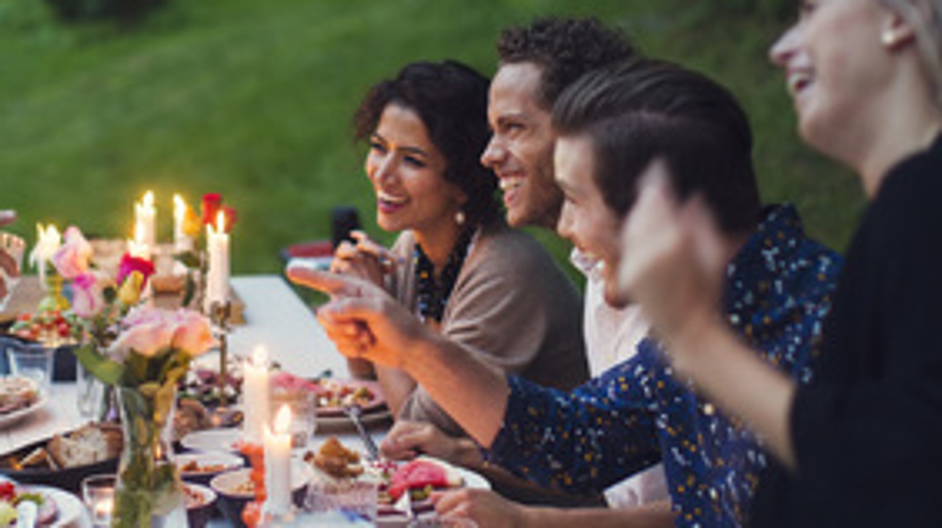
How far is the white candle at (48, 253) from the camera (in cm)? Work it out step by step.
Endpoints: (53, 224), (41, 290)
True size ≈ 15.8 cm
Apparent size = √((53 − 41)² + (290 − 224)²) = 67 px
Focal length ≈ 1930 px
Depth = focal length × true size ÷ apparent size = 1930 × 15.8 ÷ 67 = 455.1 cm
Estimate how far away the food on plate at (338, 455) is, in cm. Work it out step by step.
Endpoints: (317, 447), (359, 475)
True size ≈ 9.0 cm
Apparent size = √((359 − 317)² + (475 − 447)²) = 50 px
Depth = focal length × true size ÷ apparent size = 1930 × 9.0 ÷ 50 = 347.4 cm
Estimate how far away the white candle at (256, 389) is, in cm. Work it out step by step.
Endpoints: (255, 347), (258, 445)
True size ≈ 16.9 cm
Apparent size = √((258 − 255)² + (445 − 347)²) = 98 px
Depth = focal length × true size ÷ apparent size = 1930 × 16.9 ÷ 98 = 332.8 cm
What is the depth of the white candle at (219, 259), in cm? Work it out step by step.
Endpoints: (219, 209), (219, 308)
True size ≈ 22.9 cm
Apparent size = 308 − 209 = 99 px
Depth = focal length × true size ÷ apparent size = 1930 × 22.9 ÷ 99 = 446.4 cm
